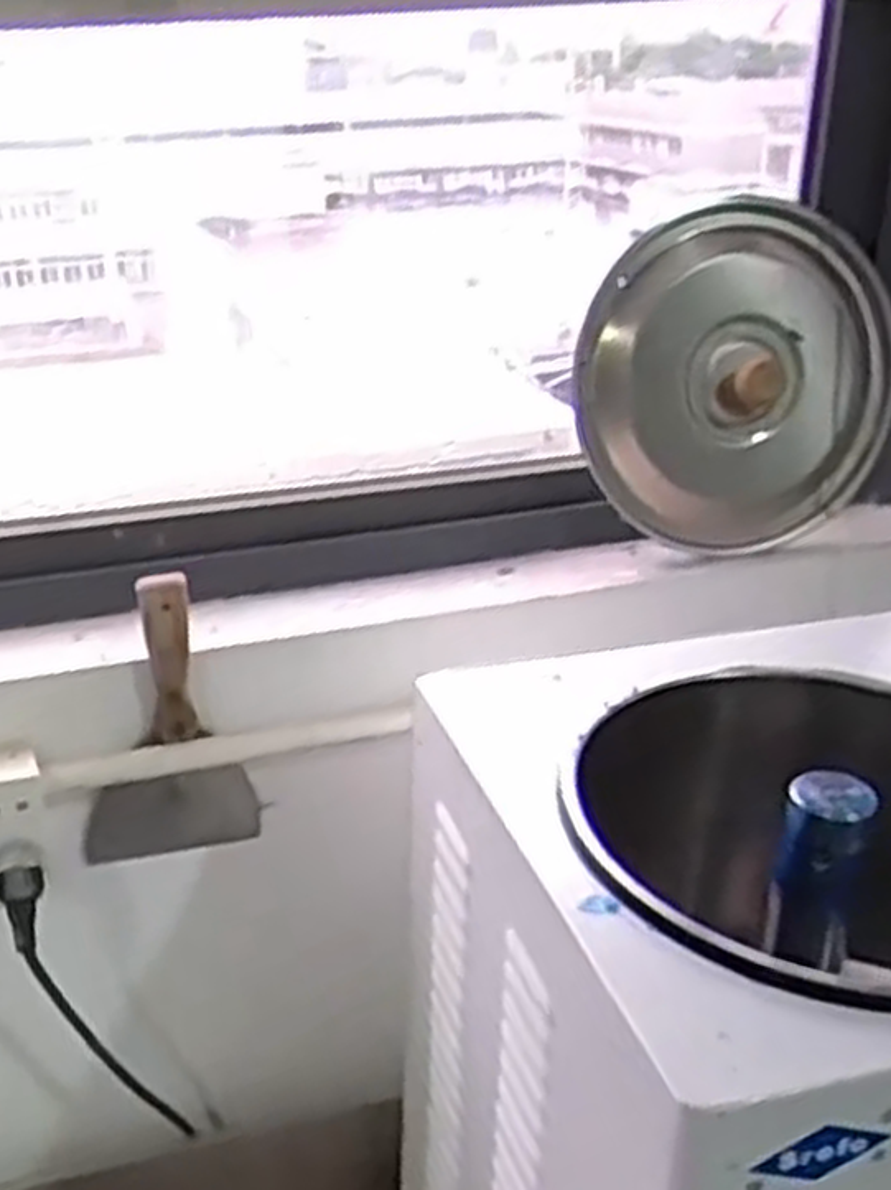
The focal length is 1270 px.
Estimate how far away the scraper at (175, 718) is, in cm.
85.0
